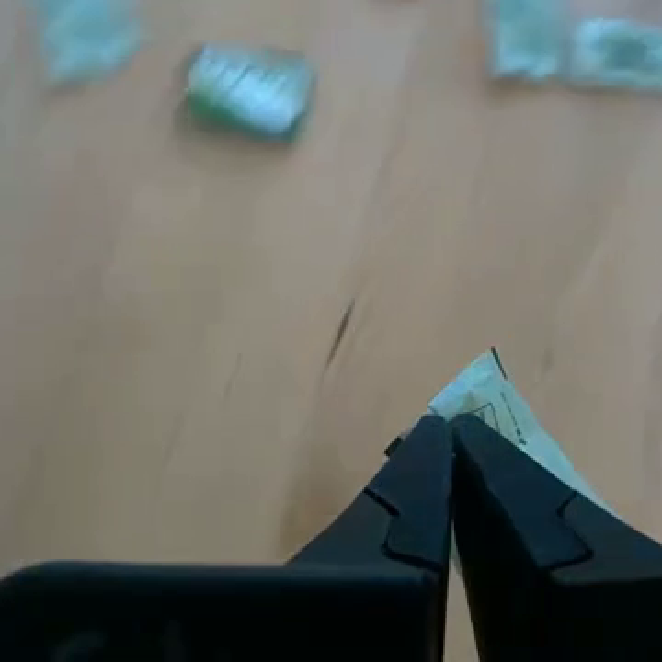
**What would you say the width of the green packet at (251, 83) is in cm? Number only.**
5.3

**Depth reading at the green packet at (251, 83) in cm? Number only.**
25.7

